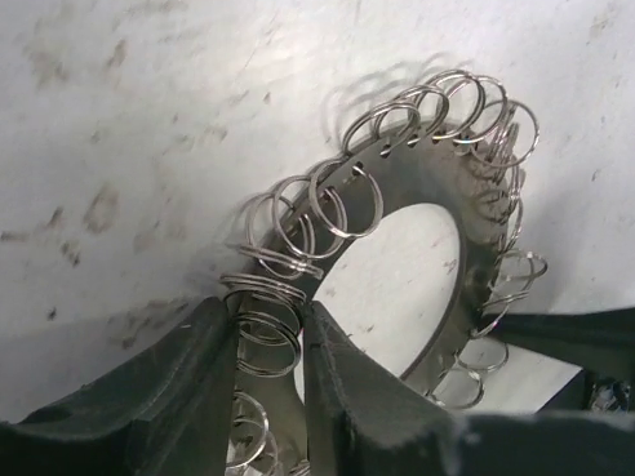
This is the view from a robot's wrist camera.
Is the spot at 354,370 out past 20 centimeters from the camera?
no

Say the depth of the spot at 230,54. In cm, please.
12.3 centimeters

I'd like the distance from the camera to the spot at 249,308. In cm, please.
15.5 centimeters

